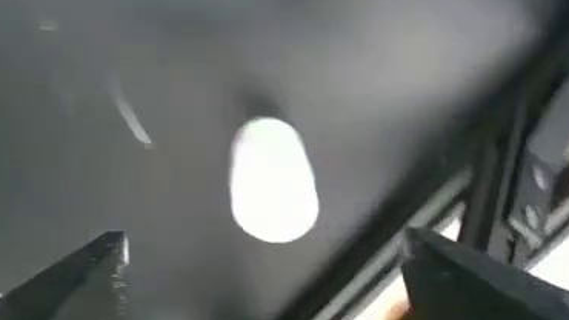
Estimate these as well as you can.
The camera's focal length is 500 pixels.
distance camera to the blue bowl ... Can't see any blue bowl
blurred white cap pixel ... x=272, y=177
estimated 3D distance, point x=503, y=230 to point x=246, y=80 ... 12.8 centimeters
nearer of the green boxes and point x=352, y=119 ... No green boxes in view
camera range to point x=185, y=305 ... 30.2 centimeters
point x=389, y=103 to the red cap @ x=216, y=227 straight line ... Not in frame
